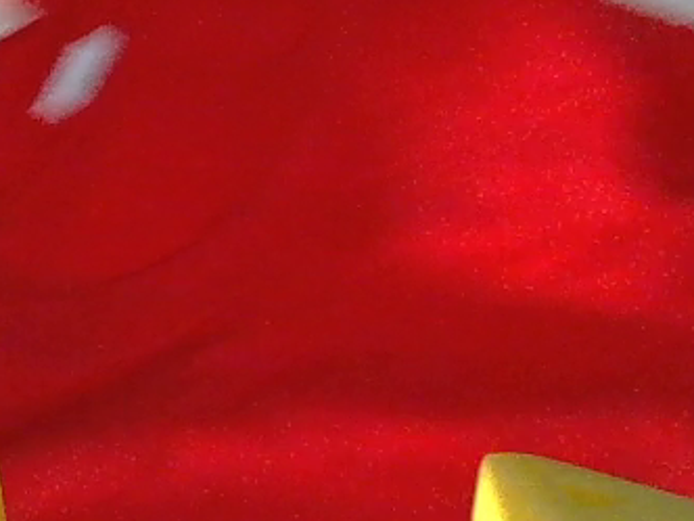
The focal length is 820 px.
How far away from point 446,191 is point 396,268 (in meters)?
0.029

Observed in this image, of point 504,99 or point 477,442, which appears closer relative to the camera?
point 477,442

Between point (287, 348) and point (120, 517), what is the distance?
68 mm

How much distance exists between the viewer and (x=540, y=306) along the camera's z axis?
0.257 m

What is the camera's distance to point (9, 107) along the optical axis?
25.9cm

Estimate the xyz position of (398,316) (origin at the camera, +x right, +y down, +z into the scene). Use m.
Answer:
(0.015, 0.017, 0.254)

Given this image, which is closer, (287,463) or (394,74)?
(287,463)

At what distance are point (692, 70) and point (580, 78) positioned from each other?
0.132 feet

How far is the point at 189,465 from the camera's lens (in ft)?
0.767

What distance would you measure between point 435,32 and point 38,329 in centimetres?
16.0

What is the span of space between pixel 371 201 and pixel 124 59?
3.76 inches

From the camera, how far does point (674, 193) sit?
26.7cm

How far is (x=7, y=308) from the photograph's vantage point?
24.5 centimetres

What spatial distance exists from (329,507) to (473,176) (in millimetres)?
108

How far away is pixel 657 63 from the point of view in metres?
0.278

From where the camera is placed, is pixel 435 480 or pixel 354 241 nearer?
pixel 435 480

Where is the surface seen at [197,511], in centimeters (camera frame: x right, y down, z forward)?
(-4.2, 7.0, 23.2)

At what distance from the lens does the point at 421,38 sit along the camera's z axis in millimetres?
271

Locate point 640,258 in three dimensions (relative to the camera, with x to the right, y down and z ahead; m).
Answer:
(0.087, -0.001, 0.261)

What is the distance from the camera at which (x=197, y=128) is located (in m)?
0.266

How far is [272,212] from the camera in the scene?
26.3 cm
